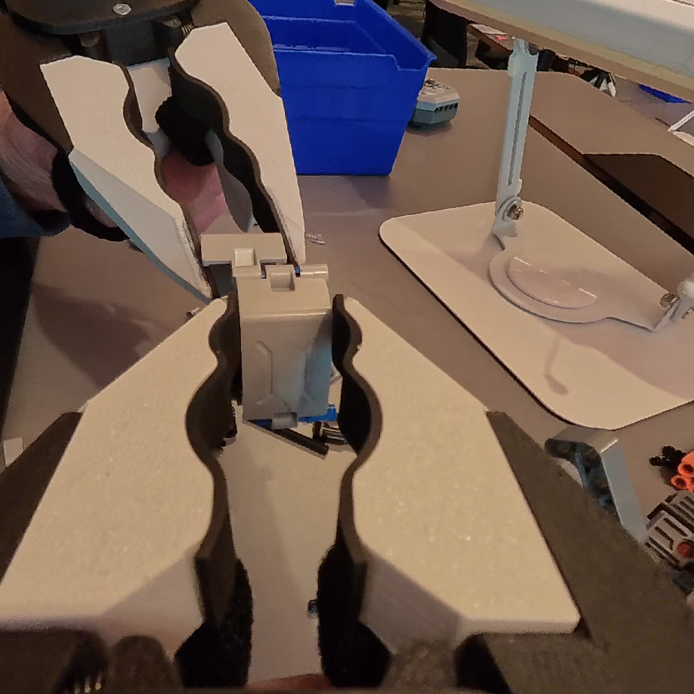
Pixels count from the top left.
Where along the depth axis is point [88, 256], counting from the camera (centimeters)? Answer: 35.7cm
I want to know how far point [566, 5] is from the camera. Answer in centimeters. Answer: 28.5cm
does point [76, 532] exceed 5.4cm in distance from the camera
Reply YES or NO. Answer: YES
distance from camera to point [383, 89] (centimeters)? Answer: 44.4cm
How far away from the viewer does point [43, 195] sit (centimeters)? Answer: 27.8cm
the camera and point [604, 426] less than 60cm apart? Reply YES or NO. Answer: YES
